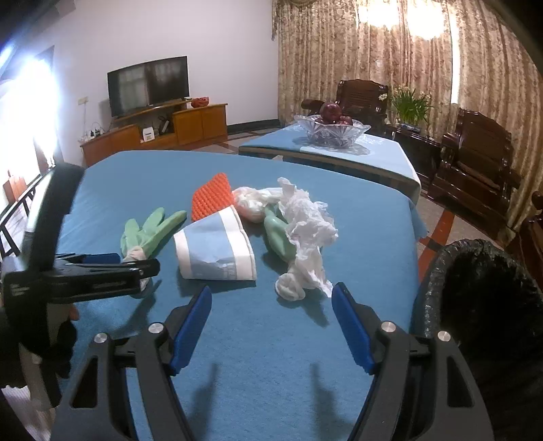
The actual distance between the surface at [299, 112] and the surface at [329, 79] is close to 0.90 m.
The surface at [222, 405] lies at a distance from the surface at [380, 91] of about 2.88 m.
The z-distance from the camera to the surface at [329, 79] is 2.48 m.
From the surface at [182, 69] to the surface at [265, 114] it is 1.86 m.
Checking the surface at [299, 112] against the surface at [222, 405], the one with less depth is the surface at [222, 405].
